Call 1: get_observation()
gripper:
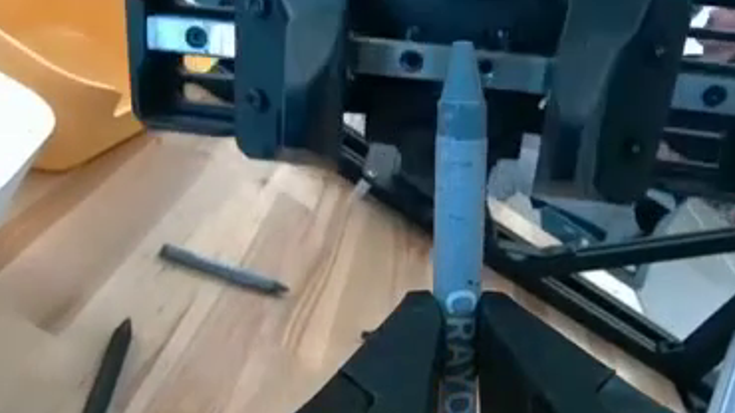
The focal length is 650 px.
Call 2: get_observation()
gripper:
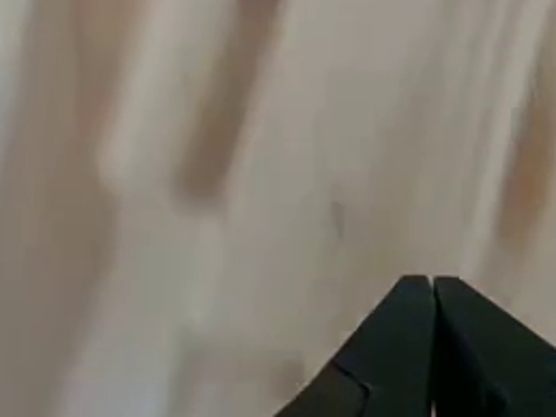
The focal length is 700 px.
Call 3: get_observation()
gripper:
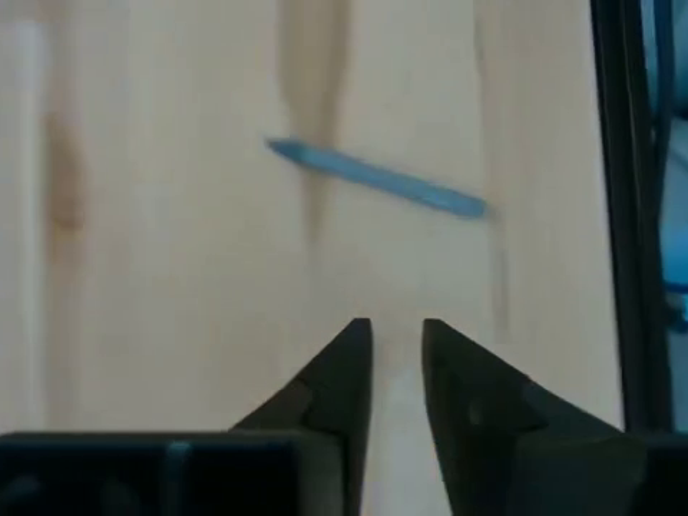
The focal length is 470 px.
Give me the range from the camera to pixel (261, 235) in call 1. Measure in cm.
It's about 48 centimetres away.
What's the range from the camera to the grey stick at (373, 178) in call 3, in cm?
It's about 19 centimetres away.
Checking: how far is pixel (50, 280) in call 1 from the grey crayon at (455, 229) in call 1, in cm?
Looks like 31 centimetres.
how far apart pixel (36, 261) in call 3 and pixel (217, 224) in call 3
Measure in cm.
About 7 centimetres apart.
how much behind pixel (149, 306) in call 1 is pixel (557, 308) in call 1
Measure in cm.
Depth difference is 29 centimetres.
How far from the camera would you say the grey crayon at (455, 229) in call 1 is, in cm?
The grey crayon at (455, 229) in call 1 sits about 10 centimetres away.
